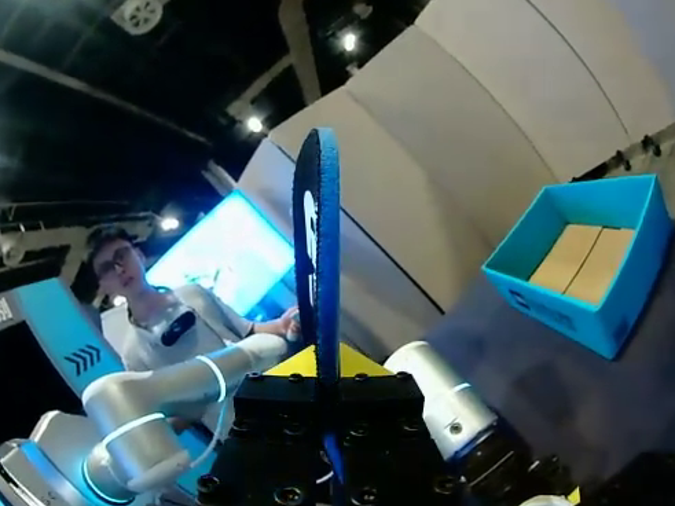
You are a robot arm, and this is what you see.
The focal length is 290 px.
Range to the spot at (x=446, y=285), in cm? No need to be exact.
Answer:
Maybe 185 centimetres.
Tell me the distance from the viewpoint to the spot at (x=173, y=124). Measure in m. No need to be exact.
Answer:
That's 3.94 metres.
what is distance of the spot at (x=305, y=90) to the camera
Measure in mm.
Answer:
Around 4862 millimetres.
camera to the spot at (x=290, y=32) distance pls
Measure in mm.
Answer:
It's roughly 3738 millimetres from the lens.
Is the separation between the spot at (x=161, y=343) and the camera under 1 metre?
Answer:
yes
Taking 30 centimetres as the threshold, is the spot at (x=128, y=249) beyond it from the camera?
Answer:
yes
